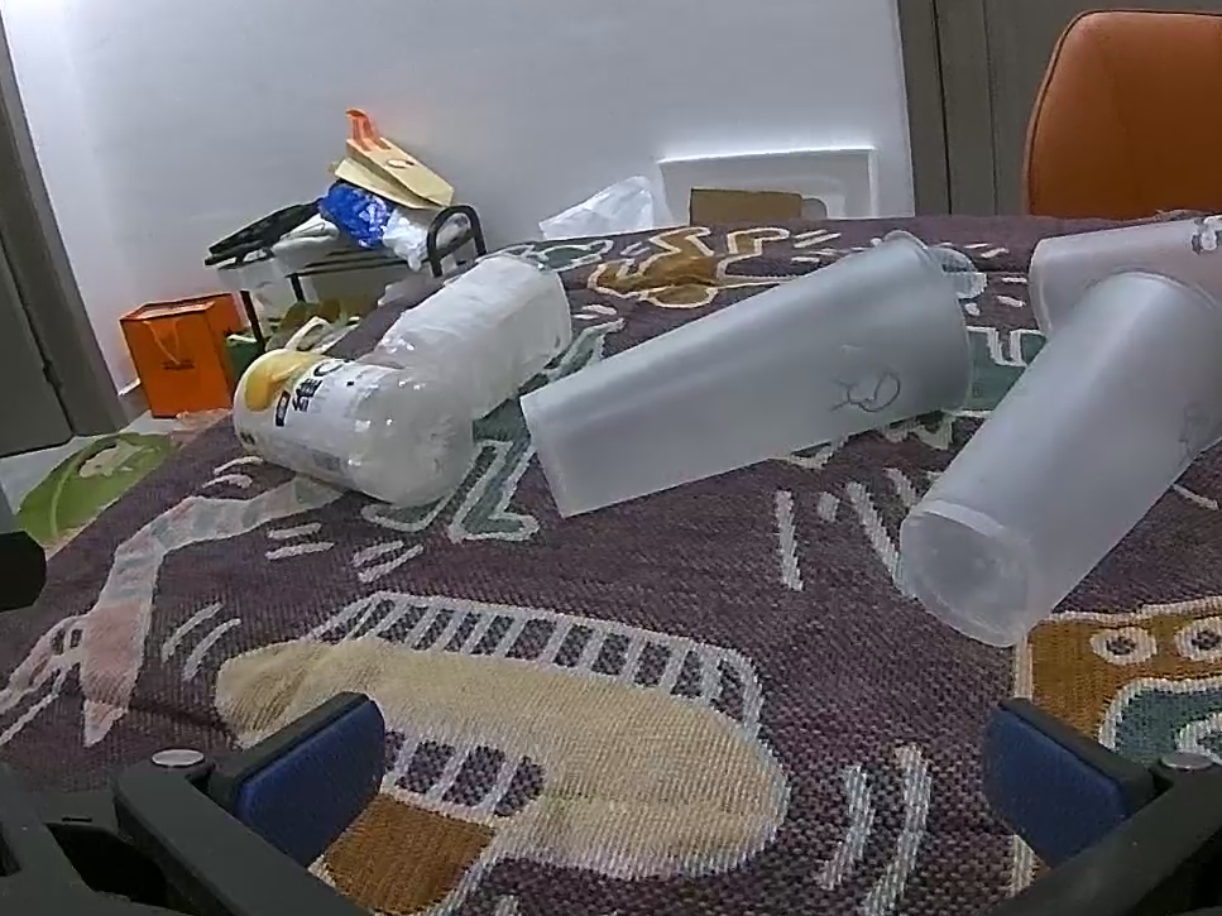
> Check this for me: is the larger cup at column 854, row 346 narrower than 3.1 cm? (Y/N)
N
> With the gripper camera fixed, should the larger cup be shifted right or left to centre it horizontally?
left
